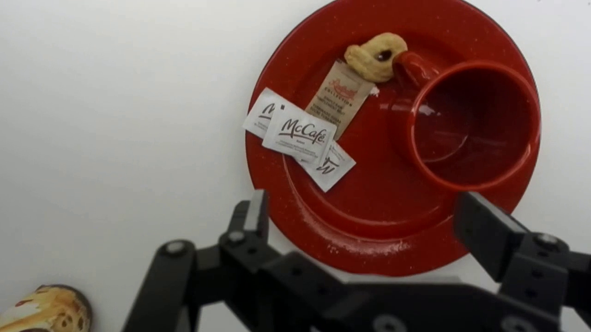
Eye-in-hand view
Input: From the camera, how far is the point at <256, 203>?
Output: Somewhere near 139 millimetres.
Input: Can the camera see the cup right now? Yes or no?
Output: Yes.
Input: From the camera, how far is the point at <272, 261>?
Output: Estimated at 97 millimetres.
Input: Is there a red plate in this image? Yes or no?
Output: Yes.
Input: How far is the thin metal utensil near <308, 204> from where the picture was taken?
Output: There isn't a thin metal utensil in this view.
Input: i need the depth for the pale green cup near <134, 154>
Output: There isn't a pale green cup in this view.
